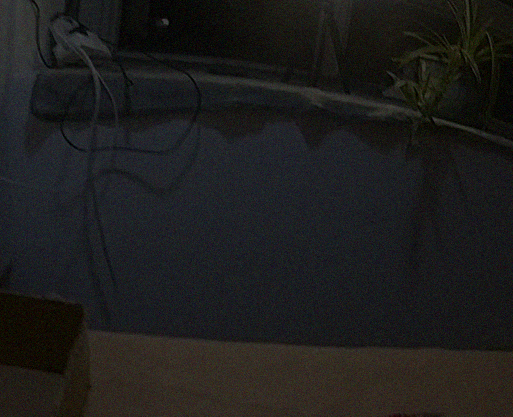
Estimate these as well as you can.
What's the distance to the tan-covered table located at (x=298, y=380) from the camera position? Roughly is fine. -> 37 cm
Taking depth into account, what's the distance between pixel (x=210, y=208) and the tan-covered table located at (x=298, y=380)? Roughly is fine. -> 45 cm
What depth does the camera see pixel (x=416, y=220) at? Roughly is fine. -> 83 cm
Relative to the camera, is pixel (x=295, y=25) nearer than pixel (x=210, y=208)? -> No
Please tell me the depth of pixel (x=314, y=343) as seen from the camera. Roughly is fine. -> 88 cm
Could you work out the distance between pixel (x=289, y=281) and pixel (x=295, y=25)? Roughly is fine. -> 95 cm
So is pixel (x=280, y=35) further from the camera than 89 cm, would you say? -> Yes
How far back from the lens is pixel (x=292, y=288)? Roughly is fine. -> 84 cm
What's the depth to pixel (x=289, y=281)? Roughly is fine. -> 83 cm
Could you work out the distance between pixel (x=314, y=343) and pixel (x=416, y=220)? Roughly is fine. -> 30 cm
